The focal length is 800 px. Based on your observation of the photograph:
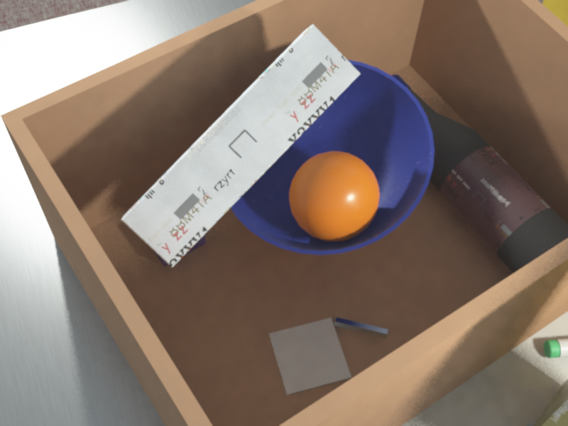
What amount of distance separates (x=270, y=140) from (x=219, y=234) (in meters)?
0.167

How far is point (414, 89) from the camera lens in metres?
0.797

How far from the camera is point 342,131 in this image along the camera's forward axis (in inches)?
25.73

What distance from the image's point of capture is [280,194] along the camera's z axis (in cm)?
64.0

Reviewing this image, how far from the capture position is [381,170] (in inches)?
25.02

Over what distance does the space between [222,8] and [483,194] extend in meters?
0.360

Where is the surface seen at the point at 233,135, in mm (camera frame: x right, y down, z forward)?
(-35, -54, 554)

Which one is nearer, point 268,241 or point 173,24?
point 268,241

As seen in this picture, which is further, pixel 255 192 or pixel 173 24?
pixel 173 24

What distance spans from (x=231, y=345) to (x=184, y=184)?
0.532 ft

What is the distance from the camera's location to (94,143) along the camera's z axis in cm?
61.9

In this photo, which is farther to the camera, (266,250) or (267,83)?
(266,250)

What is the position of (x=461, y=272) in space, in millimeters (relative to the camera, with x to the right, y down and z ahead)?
(153, 51, 690)

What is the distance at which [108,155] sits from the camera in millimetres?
641

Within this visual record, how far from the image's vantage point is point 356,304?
671 mm

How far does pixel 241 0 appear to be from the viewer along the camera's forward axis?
0.861 metres

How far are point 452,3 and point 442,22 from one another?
28 mm
